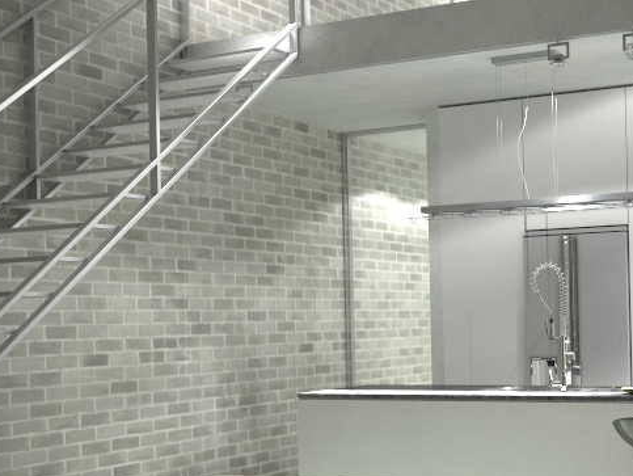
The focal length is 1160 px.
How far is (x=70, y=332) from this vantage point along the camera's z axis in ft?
22.8

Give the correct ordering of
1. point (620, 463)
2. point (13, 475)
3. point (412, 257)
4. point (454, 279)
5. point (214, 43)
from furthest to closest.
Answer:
point (412, 257)
point (454, 279)
point (214, 43)
point (13, 475)
point (620, 463)

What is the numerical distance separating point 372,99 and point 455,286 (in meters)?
1.49

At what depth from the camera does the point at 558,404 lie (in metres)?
6.14

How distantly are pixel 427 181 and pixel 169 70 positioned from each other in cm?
209

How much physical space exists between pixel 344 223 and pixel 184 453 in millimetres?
2794

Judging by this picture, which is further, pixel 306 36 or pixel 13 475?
pixel 306 36

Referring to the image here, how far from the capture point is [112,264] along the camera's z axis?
7.31m

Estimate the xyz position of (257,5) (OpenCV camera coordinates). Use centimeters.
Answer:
(-43, -173, 889)

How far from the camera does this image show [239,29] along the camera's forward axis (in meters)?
8.66

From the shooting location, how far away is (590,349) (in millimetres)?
7957

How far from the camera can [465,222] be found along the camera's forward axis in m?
8.54

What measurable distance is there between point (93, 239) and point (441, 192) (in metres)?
2.73

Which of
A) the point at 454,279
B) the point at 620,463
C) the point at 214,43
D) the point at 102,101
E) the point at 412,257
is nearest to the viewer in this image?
the point at 620,463

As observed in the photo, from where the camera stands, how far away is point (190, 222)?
26.3 ft

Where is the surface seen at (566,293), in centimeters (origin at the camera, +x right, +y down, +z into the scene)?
(175, 38, 804)

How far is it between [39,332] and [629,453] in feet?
11.0

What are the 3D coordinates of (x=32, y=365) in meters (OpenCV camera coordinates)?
(-1.60, 0.72, 6.67)

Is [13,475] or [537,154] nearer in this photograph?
[13,475]

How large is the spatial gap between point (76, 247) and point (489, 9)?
2.82 meters

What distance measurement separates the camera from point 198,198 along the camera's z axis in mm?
8112

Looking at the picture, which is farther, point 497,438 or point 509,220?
point 509,220

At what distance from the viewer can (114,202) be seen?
596cm
